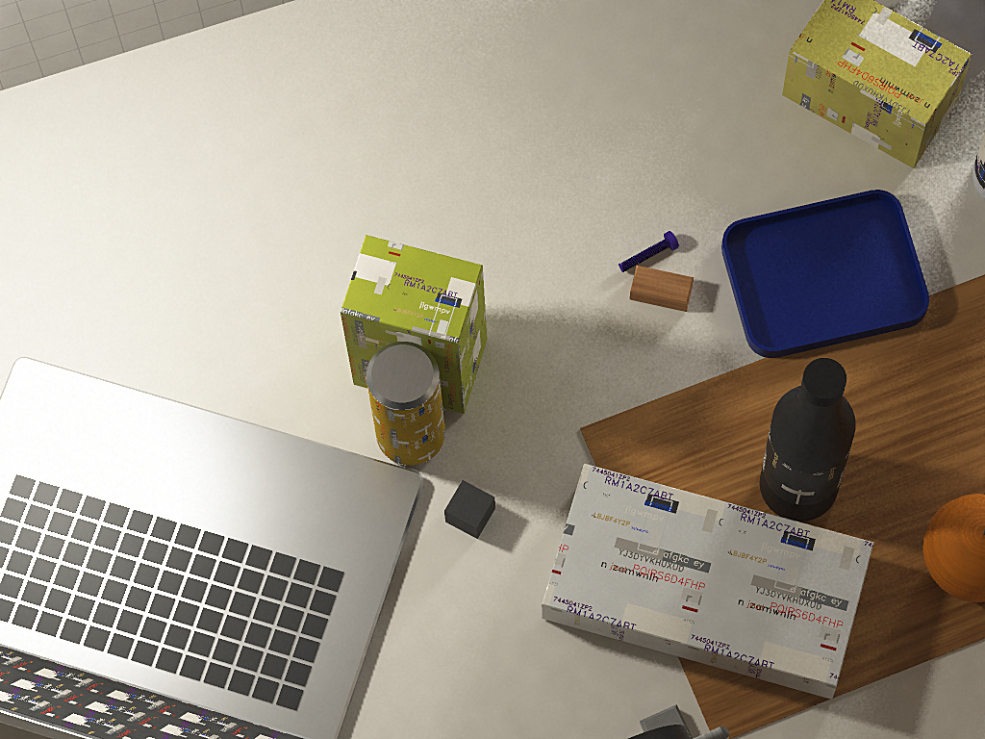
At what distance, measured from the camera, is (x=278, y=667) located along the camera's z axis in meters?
2.20

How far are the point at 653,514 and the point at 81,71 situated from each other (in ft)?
1.96

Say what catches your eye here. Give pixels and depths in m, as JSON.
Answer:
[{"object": "tray", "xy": [824, 273], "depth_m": 2.310}, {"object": "bottle", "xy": [808, 444], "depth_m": 2.099}]

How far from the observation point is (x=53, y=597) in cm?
222.3

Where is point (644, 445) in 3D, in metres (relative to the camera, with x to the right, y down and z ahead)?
(0.116, 0.058, 2.267)

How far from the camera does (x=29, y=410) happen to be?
7.468ft

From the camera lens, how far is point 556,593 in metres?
2.19

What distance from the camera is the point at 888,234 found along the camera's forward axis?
232.1 cm

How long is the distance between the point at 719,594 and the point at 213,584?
378 millimetres

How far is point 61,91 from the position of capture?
2.38 m

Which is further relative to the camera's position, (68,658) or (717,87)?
(717,87)

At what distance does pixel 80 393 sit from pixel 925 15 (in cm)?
74.0

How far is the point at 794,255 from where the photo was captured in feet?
7.60

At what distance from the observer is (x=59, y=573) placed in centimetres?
222.9

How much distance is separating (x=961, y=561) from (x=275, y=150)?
63.5cm

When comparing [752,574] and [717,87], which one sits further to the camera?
[717,87]

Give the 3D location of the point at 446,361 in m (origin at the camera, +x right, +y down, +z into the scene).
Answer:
(-0.034, -0.006, 2.181)
